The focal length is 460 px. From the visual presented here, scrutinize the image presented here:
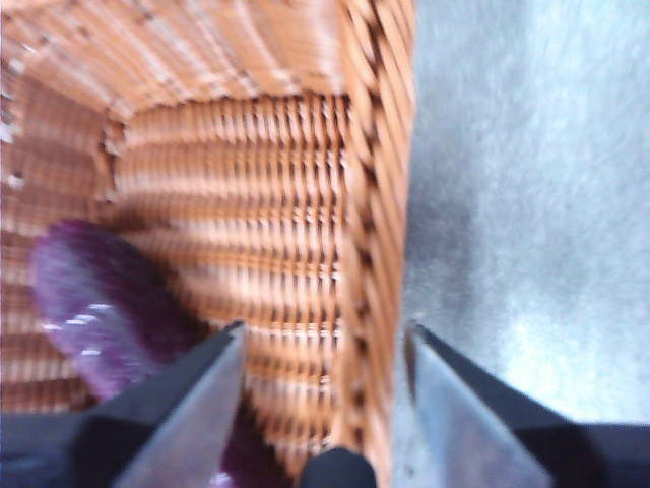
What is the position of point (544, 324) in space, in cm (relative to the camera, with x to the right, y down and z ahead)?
(7.2, 2.8, 15.7)

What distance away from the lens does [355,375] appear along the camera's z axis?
0.375 ft

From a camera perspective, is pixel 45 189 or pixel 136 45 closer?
pixel 136 45

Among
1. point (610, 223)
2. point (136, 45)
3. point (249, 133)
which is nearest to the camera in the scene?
point (610, 223)

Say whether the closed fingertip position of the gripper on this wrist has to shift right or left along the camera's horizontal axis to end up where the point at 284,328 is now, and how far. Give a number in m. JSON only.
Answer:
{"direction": "left", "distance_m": 0.021}

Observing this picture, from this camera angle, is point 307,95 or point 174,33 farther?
point 307,95

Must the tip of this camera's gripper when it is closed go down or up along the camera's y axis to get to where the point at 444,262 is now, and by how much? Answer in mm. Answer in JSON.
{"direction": "up", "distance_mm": 22}

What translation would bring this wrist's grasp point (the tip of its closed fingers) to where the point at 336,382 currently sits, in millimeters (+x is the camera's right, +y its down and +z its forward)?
(0, 25, 54)

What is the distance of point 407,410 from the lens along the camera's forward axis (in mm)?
85

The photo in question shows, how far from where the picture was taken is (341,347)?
0.383 feet

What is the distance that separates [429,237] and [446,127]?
0.041 m

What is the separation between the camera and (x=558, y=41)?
0.156 m

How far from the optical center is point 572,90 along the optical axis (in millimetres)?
154

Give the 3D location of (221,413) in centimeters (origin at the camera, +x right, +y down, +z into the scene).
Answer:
(-2.0, 3.0, 8.1)

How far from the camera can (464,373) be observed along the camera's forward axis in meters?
0.081

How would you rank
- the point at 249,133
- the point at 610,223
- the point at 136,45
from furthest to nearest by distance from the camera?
the point at 249,133 → the point at 136,45 → the point at 610,223

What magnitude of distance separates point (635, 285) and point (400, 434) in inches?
4.09

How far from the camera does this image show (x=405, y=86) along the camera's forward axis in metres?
0.110

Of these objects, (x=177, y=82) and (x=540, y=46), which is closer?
(x=540, y=46)

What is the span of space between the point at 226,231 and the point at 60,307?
0.069m

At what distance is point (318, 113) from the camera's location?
182 millimetres

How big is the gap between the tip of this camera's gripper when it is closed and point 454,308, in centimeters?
6.4

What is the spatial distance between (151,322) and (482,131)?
14.1 cm

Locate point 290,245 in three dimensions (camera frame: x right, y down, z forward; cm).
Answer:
(-1.7, 0.1, 18.6)

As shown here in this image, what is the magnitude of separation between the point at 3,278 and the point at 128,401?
0.172 m

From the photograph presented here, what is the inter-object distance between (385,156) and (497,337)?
0.293ft

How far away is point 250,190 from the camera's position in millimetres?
194
